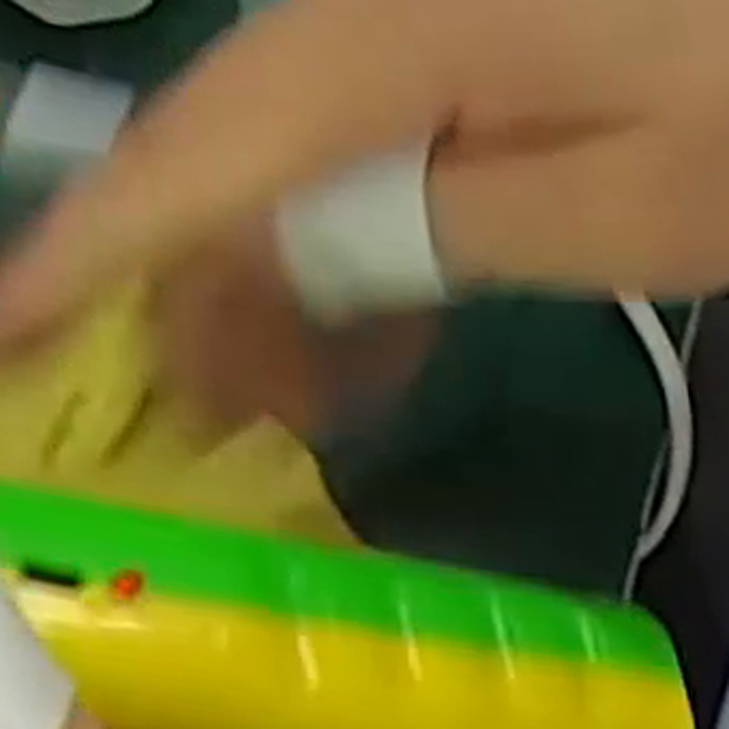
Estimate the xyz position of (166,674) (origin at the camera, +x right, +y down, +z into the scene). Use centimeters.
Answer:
(-2.3, 3.5, 18.9)

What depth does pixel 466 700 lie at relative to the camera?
217 mm

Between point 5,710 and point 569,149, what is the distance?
0.099 m

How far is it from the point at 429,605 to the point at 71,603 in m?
0.057

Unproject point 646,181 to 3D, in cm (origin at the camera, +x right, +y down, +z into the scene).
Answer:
(3.6, -2.3, 20.5)

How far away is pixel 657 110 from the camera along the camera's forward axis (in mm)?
201

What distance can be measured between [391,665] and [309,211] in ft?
0.198

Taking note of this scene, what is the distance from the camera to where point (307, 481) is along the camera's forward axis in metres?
0.298

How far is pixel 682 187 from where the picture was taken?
0.206m

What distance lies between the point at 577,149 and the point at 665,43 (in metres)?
0.017

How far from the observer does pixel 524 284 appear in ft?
0.712

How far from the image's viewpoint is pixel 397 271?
219 mm

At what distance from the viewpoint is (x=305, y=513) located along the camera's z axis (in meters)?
0.298

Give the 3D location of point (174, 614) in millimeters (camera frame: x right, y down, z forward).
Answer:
(-22, 29, 190)

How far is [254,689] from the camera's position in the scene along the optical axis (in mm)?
196

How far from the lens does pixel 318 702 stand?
201 millimetres

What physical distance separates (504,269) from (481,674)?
54mm

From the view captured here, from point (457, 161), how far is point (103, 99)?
0.165ft
